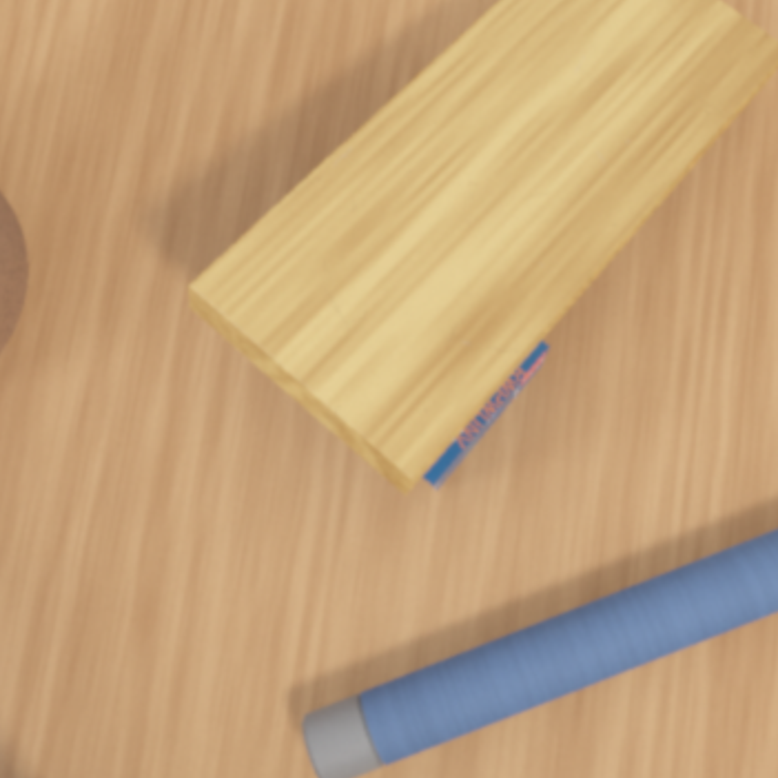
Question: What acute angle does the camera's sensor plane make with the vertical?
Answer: 82°

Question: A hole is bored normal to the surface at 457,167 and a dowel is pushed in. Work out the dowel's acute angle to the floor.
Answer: 73°

